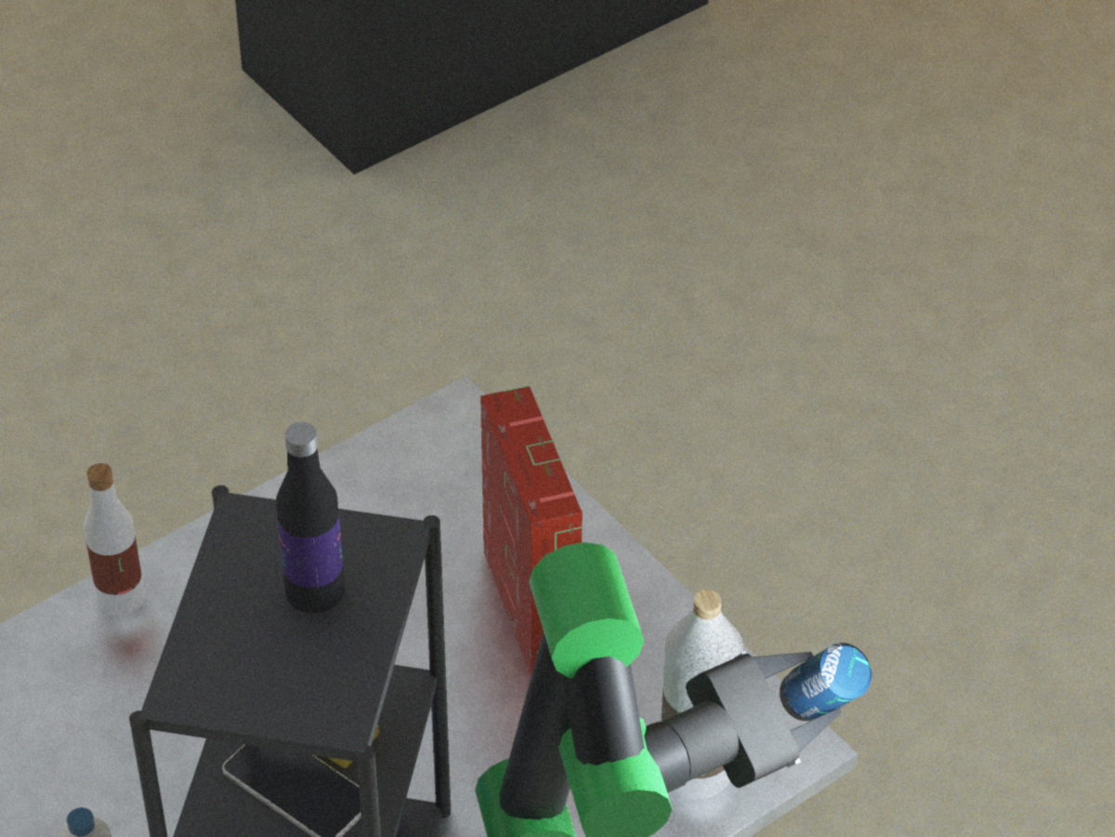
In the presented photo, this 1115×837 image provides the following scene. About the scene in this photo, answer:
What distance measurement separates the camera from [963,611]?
14.217ft

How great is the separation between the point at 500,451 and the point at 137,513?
1.405m

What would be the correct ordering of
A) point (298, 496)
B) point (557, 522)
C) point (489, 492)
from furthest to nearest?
1. point (489, 492)
2. point (557, 522)
3. point (298, 496)

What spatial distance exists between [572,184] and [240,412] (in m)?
0.812

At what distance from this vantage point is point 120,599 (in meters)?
3.369

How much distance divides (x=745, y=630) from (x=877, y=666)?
215 millimetres

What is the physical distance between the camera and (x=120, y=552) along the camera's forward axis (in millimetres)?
3310

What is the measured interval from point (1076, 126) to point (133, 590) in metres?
2.450

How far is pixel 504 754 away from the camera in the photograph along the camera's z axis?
324.8 centimetres

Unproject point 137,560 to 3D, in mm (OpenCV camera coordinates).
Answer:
(-515, 174, 3354)

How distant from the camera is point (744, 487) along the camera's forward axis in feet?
14.805

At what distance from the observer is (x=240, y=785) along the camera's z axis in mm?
2888

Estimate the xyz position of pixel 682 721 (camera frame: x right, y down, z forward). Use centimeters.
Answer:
(13.1, 31.6, 285.3)

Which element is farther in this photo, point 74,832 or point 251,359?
point 251,359

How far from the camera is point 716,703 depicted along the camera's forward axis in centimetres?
288.5

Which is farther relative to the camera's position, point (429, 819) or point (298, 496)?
point (429, 819)

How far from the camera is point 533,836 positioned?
9.700 ft
